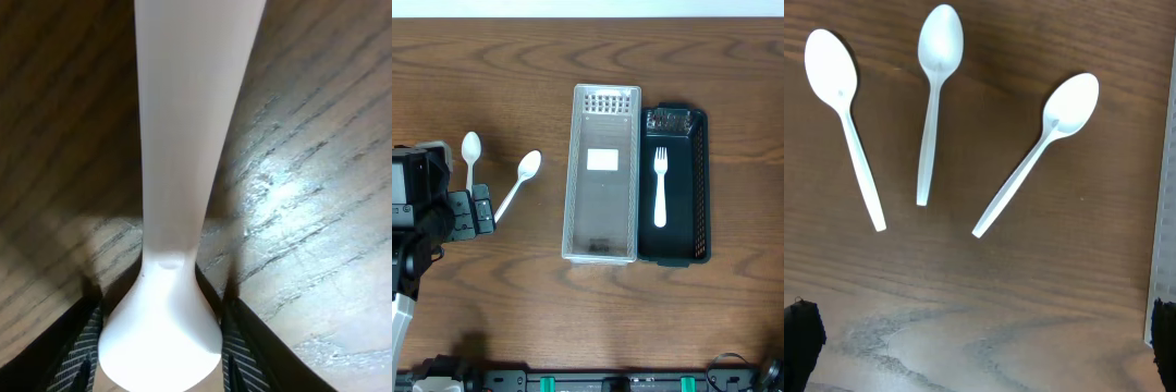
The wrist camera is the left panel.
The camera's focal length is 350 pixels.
left/right distance from the fingertips to the white plastic utensil at (184,120)
Report lengths in centimeters. Centering the tool tip on the white plastic utensil at (184,120) calls for a sideways translation of 0.5 centimeters right.
What is the distance between the camera and the white plastic utensil at (184,120)? Report lengths in centimeters. The distance from the camera to the white plastic utensil at (184,120) comes out to 6.3 centimeters.
Please tell me how far I should go up or down in the gripper frame to center on the white plastic utensil at (184,120). Report lengths in centimeters. For the arm to point straight at the white plastic utensil at (184,120), its up/down shift in the gripper's own frame is 5.7 centimeters up.
